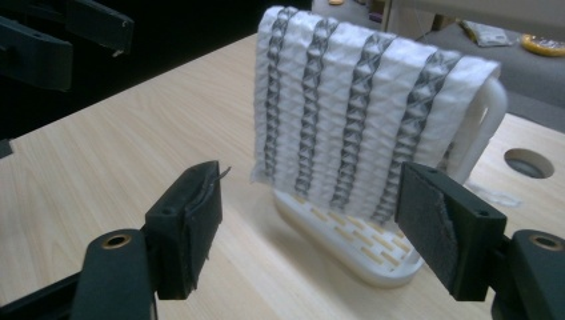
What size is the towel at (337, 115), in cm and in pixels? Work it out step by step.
True span ~ 13.8 cm
Opposite edges: (254, 93), (450, 146)
Span in the image = sqrt((450 - 254)**2 + (146 - 93)**2) = 203 px
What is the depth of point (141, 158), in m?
0.388
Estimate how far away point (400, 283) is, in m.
0.243
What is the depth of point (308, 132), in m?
0.215
